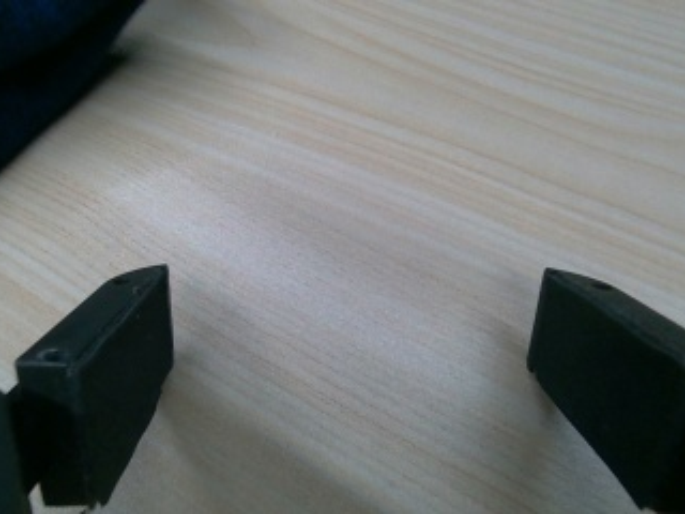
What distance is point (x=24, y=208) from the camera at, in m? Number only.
0.117
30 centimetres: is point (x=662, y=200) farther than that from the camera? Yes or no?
No
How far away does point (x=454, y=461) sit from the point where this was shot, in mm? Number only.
96
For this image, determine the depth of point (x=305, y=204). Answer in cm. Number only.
12.4
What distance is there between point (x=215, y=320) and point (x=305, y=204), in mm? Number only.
39
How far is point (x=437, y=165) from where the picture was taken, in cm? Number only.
13.3
